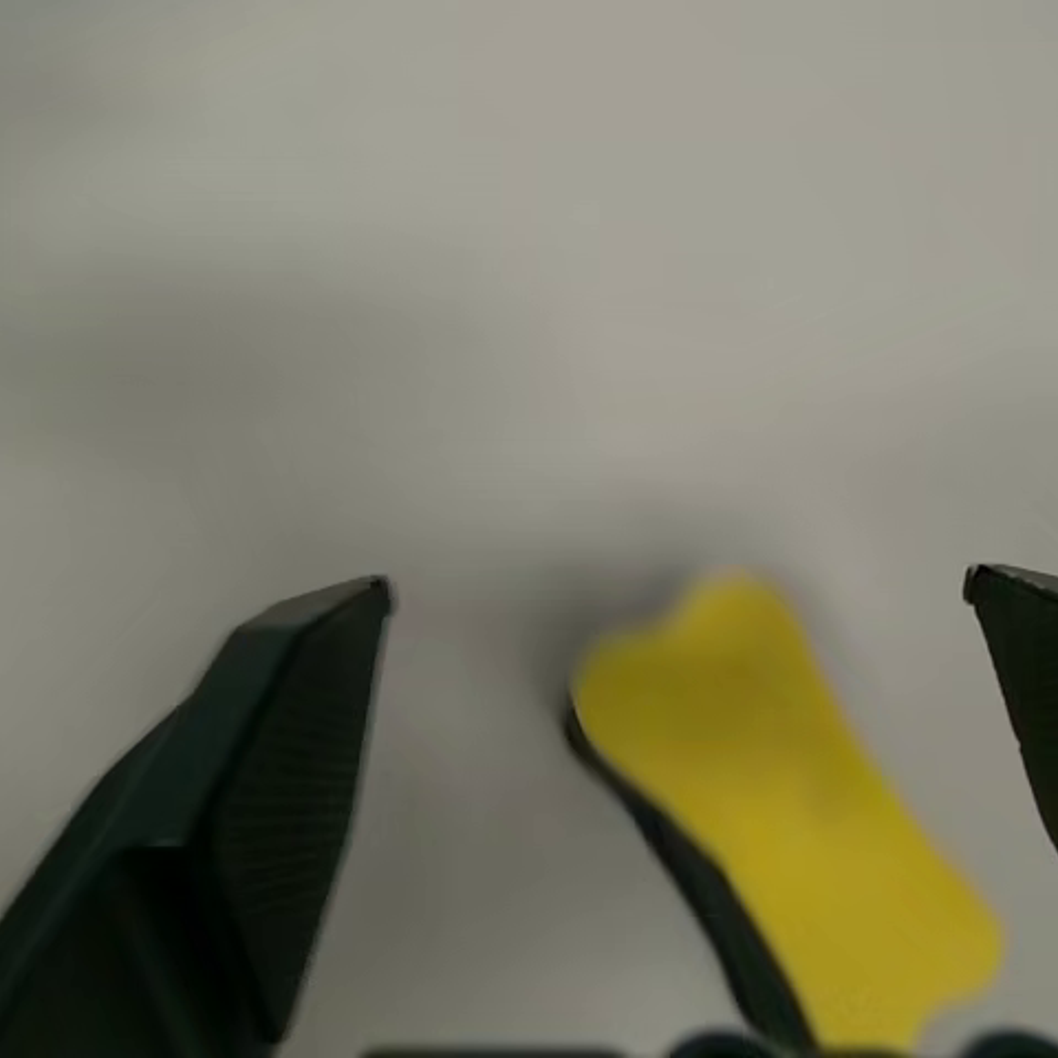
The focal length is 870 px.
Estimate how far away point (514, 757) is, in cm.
12.6
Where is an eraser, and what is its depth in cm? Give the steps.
Location: (787, 816)
Endpoints: (681, 892), (876, 763)
Apparent span = sqrt((876 - 681)**2 + (892 - 763)**2) = 234 px
Physical span ~ 3.7 cm
Distance from the camera = focal length * physical span / apparent span = 870 * 3.7 / 234 = 13.8 cm
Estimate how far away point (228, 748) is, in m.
0.064
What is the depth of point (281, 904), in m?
0.070
